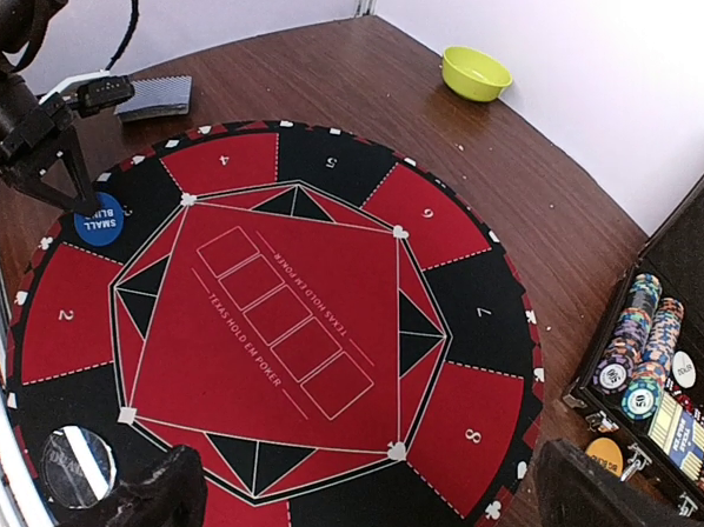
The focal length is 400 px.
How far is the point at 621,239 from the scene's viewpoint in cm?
45.8

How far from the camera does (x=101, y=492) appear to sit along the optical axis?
0.694 ft

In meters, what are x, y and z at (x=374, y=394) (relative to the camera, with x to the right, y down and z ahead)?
(0.017, 0.101, 0.295)

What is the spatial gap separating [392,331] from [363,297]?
0.038 metres

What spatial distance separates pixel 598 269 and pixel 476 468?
0.288m

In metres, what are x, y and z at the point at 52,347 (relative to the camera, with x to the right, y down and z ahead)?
(-0.245, 0.069, 0.259)

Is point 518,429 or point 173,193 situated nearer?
point 518,429

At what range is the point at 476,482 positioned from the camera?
0.876 feet

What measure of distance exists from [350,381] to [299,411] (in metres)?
0.045

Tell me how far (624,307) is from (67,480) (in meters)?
0.529

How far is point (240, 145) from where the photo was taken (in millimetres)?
411

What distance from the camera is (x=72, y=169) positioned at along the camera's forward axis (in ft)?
0.916

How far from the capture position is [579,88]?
1.562 feet

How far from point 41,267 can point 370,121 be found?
15.76 inches

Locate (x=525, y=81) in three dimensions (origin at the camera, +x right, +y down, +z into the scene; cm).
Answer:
(26.9, -28.4, 53.9)

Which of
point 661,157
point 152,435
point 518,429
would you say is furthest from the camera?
point 661,157

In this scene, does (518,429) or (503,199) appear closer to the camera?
(518,429)

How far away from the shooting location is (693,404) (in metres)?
0.319

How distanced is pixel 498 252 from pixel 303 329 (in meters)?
0.217

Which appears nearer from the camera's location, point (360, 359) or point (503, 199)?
point (360, 359)

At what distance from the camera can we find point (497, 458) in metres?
0.280

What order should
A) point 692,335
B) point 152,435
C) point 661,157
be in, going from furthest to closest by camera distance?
1. point 661,157
2. point 692,335
3. point 152,435

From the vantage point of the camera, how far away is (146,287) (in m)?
0.306
